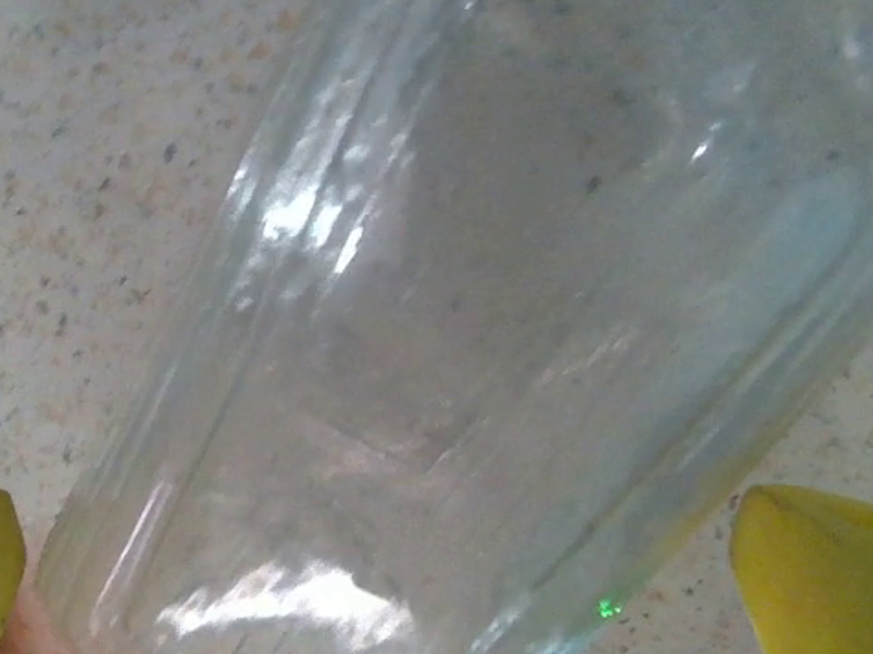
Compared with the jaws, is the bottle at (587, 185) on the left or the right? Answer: right
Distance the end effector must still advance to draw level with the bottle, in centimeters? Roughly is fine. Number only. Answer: 3
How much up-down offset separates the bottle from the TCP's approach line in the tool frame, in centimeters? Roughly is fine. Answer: 3 up
